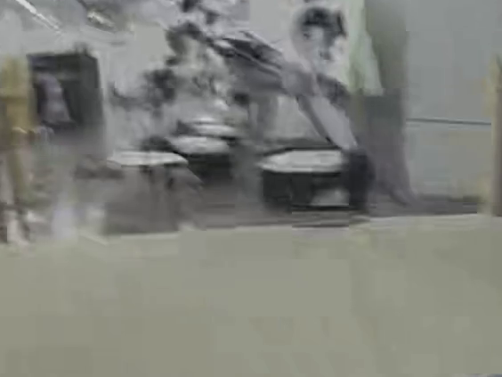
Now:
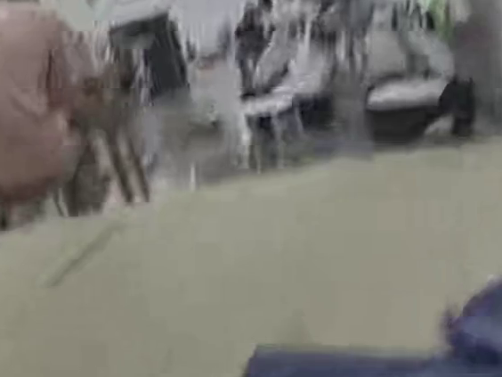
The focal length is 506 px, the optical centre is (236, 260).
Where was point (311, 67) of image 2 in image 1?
[216, 124]
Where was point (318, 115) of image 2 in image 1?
[218, 172]
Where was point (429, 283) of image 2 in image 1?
out of view
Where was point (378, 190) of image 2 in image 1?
[220, 267]
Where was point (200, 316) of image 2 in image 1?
out of view
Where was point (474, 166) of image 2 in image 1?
[332, 250]
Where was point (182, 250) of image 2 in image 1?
out of view
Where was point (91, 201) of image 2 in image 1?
out of view
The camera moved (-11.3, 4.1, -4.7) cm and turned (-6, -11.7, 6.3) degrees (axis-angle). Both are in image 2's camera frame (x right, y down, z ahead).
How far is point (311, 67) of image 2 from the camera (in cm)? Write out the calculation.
Same point in image 1: (216, 124)
Lens distortion: too large to triangulate
Depth by eye ≈ 425.7 cm
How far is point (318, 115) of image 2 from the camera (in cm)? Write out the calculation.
Same point in image 1: (218, 172)
Lens distortion: too large to triangulate
Depth by eye ≈ 371.5 cm
